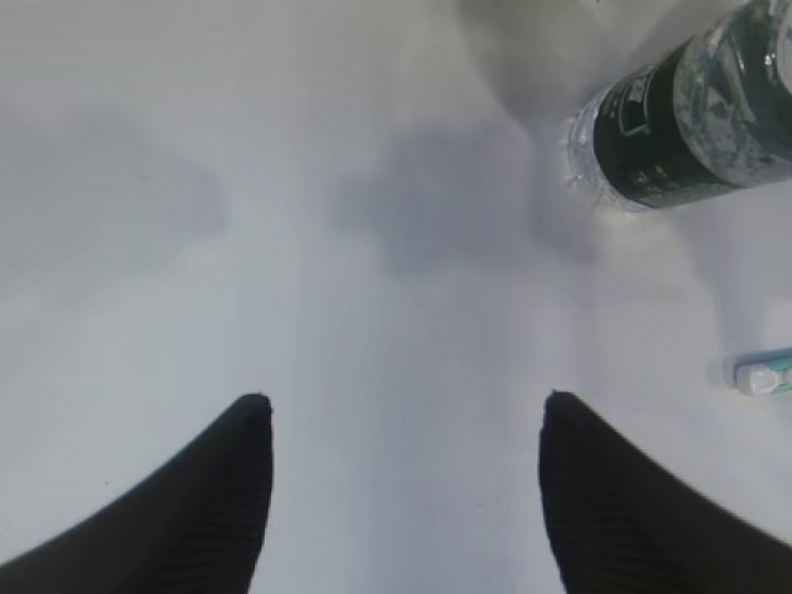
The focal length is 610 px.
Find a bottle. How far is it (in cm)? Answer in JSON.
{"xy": [694, 129], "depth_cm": 19.1}
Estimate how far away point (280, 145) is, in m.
0.247
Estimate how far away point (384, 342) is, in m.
0.256
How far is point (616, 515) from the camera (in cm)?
8.5
